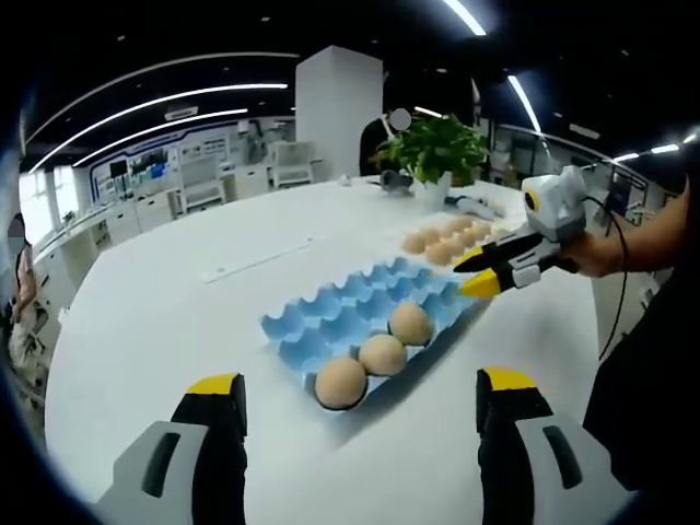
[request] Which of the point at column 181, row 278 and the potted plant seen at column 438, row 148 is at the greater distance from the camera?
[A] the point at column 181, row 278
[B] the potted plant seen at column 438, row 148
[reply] B
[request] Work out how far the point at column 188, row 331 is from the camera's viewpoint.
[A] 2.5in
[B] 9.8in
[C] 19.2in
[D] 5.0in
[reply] B
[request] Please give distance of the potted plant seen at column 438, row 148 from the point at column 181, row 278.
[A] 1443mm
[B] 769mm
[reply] B
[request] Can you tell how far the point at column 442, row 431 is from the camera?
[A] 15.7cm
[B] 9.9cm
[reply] A
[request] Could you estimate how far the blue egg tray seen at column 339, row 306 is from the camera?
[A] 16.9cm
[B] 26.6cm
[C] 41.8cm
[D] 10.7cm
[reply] B
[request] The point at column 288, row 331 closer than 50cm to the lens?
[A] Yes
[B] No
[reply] A
